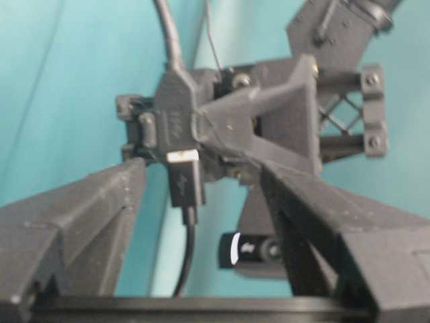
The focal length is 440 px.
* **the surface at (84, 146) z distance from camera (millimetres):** 447
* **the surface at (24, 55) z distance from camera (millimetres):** 354
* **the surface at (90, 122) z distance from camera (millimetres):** 456
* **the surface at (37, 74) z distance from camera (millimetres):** 371
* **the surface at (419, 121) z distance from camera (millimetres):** 745
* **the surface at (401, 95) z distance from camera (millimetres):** 764
